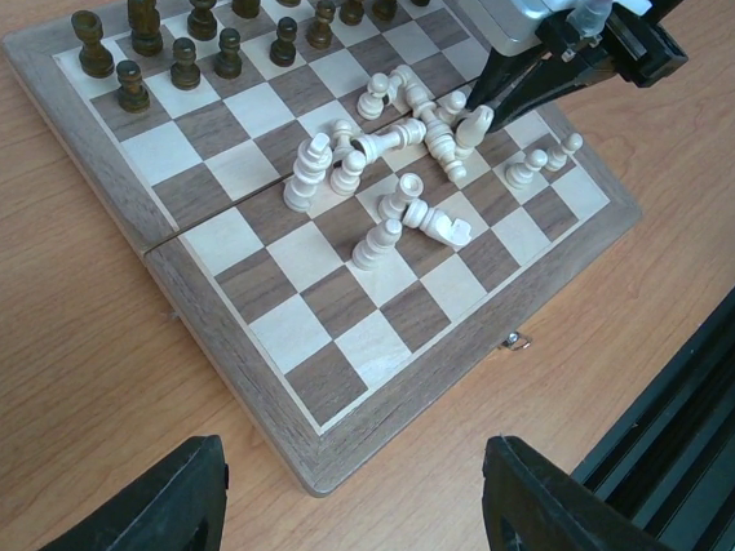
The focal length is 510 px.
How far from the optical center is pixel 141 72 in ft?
0.902

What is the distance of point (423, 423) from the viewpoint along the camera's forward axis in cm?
27.9

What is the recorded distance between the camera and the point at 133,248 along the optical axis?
0.815ft

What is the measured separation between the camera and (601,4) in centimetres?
19.8

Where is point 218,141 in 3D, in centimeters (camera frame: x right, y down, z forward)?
(-8.1, -7.3, 27.4)

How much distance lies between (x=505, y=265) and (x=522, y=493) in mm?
238

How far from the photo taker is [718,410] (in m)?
0.349

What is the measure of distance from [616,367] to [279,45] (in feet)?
0.954

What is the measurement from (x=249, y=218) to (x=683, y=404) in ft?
1.030

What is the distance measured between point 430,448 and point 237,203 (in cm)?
16.9

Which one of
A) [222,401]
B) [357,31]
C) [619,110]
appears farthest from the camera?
[619,110]

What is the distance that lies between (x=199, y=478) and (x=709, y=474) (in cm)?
36.3

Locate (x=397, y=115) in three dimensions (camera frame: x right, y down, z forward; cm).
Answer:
(1.8, -10.0, 31.7)

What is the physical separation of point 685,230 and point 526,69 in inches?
8.05

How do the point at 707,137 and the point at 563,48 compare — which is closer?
the point at 563,48

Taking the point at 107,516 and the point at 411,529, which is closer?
the point at 107,516

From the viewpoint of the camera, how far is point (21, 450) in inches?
8.60

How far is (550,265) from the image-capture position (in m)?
0.313

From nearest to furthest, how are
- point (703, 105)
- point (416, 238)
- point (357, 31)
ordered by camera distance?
point (416, 238) → point (357, 31) → point (703, 105)

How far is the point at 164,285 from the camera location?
0.786ft

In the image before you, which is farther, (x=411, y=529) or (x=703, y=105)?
(x=703, y=105)

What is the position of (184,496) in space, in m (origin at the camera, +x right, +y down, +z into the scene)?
(-0.027, 0.033, 0.073)

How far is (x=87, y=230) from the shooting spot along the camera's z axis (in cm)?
26.1
